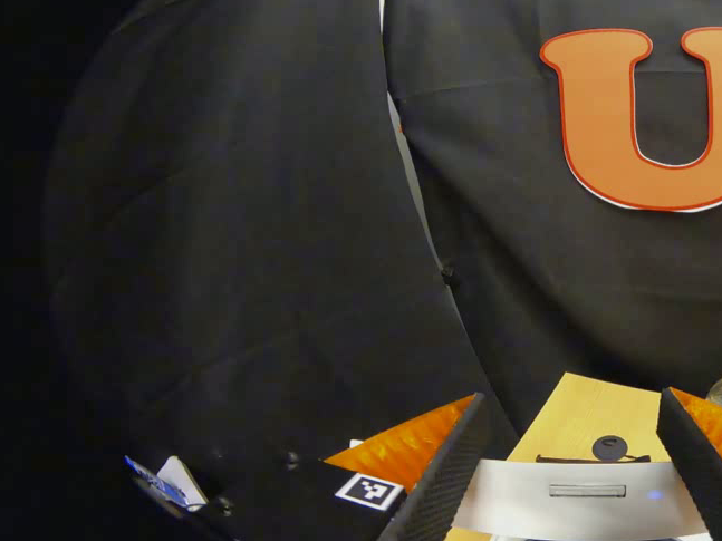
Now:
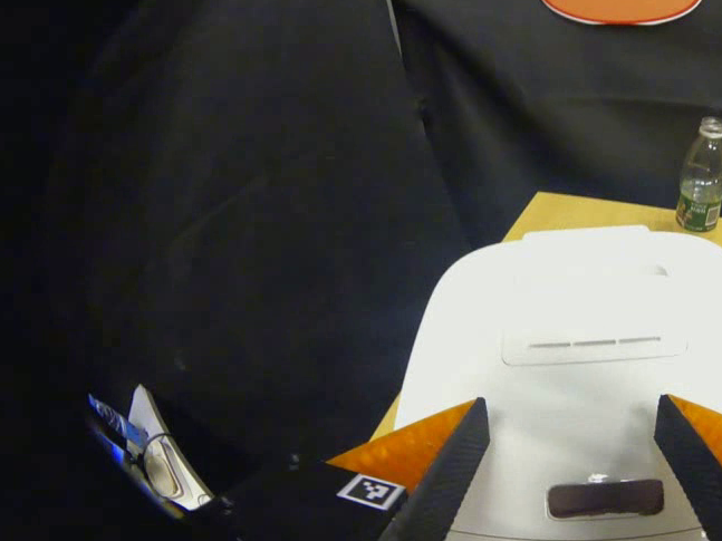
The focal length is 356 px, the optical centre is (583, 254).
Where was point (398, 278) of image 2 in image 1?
hidden
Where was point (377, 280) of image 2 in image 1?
hidden
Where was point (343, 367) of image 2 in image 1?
hidden
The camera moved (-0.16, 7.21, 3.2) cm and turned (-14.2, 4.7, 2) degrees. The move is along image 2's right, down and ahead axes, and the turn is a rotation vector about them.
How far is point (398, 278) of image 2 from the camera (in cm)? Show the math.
Match in image 1: hidden, so can't triangulate
Depth by eye ≈ 61.1 cm
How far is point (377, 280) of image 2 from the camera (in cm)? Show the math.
Match in image 1: hidden, so can't triangulate
Depth by eye ≈ 57.3 cm
